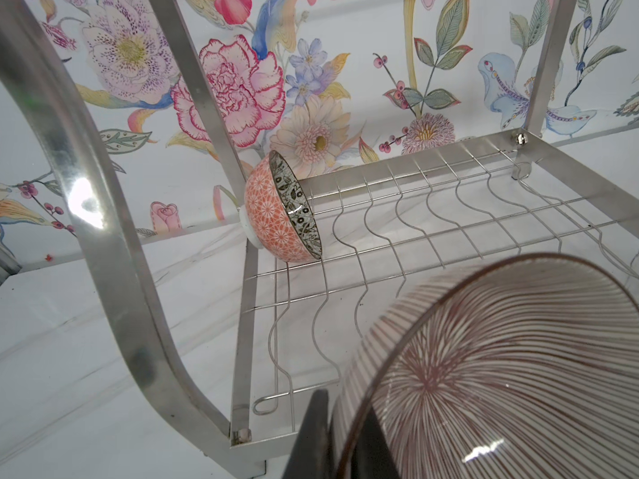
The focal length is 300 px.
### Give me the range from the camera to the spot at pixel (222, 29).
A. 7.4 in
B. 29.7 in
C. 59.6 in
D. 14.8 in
D

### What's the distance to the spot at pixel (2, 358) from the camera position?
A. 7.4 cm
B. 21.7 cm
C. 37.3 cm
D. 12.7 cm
C

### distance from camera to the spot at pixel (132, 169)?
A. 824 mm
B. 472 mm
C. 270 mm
B

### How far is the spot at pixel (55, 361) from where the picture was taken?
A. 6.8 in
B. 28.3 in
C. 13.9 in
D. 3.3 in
C

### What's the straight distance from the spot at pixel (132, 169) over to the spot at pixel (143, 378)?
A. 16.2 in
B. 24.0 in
A

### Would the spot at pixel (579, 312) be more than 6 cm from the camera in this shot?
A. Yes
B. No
A

